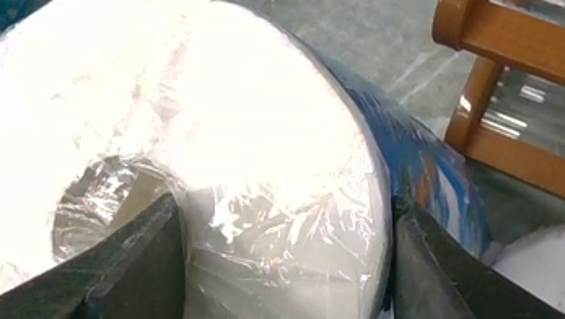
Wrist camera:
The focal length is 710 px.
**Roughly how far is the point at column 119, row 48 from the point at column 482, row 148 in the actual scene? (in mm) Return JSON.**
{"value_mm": 290}

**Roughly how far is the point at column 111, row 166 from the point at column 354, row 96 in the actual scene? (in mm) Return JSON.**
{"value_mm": 52}

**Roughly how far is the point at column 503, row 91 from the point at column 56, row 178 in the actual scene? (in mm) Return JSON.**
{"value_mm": 322}

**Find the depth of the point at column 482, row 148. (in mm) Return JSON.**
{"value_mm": 399}

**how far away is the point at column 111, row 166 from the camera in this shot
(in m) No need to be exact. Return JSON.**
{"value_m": 0.15}

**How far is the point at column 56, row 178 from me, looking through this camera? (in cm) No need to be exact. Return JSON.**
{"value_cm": 15}

